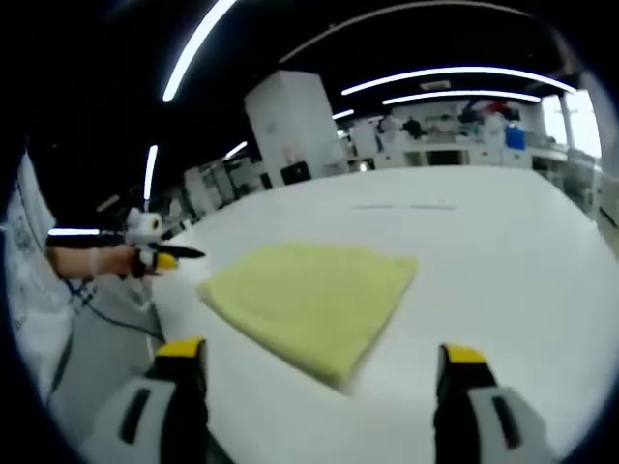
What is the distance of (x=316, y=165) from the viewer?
2.898 meters

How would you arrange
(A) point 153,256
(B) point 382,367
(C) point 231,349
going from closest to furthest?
1. (B) point 382,367
2. (C) point 231,349
3. (A) point 153,256

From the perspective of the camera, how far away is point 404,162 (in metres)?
2.112

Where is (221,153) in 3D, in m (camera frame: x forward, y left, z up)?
(5.229, 2.986, 2.974)

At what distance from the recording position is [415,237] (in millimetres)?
344

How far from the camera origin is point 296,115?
2.516 m

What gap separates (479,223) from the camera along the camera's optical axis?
0.310m

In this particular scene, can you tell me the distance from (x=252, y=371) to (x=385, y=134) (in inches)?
105.58

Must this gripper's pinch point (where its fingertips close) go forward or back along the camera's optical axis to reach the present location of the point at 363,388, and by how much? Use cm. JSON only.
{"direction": "forward", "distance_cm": 2.0}

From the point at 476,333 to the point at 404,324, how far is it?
8.3 cm

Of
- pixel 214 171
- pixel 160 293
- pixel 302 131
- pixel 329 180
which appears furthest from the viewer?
pixel 214 171

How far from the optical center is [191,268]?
0.562 meters

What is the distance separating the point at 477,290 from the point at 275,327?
0.858 feet

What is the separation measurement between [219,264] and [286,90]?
303.0 cm

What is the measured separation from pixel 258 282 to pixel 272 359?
6.71 inches

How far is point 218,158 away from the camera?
5345 millimetres

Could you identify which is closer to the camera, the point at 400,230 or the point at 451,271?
the point at 451,271

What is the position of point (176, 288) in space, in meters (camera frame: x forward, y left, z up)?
(0.463, 0.402, -0.110)

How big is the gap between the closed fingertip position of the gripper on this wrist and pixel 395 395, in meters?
0.088

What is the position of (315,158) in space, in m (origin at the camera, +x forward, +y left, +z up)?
(2.872, 0.047, 1.397)

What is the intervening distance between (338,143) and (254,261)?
2615 mm

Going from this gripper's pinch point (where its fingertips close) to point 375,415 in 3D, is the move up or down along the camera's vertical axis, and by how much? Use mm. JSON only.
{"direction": "down", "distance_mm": 81}

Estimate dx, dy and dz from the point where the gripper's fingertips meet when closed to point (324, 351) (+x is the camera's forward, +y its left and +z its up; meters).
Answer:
(0.064, 0.005, -0.051)

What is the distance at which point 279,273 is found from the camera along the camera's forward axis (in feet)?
1.201

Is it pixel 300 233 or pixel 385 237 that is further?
pixel 300 233

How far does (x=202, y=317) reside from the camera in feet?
1.023

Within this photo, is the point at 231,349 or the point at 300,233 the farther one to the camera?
the point at 300,233
